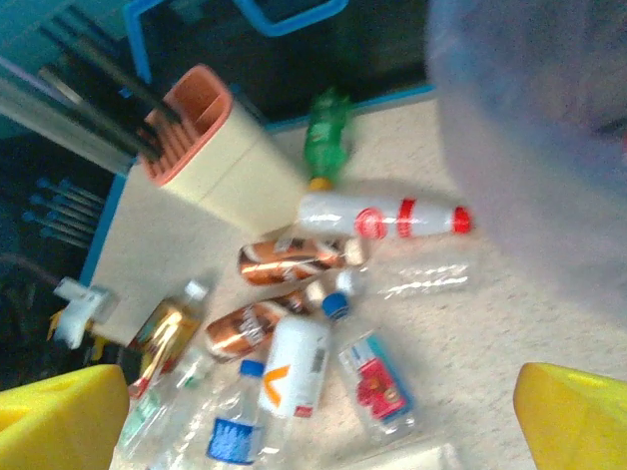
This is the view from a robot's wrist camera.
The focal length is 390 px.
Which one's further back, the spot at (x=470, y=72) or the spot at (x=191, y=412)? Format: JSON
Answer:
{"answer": "spot at (x=191, y=412)"}
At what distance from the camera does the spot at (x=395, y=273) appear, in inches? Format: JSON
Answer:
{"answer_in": 18.2}
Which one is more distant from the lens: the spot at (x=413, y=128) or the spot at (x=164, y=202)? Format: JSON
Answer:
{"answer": "spot at (x=164, y=202)"}
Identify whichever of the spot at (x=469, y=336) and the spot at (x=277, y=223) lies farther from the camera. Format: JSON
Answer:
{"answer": "spot at (x=277, y=223)"}
